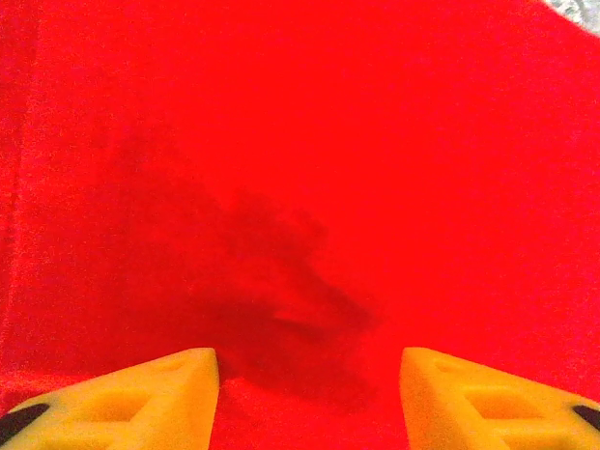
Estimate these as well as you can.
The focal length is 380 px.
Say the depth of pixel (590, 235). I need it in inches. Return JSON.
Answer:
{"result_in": 5}
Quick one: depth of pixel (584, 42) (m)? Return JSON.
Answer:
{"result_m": 0.11}
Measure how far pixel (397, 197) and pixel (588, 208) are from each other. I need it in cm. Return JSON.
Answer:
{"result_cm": 7}
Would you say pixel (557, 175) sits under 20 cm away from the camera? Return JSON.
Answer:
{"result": true}
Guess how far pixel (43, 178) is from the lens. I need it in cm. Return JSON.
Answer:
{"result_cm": 8}
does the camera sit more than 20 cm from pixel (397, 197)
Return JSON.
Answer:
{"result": false}
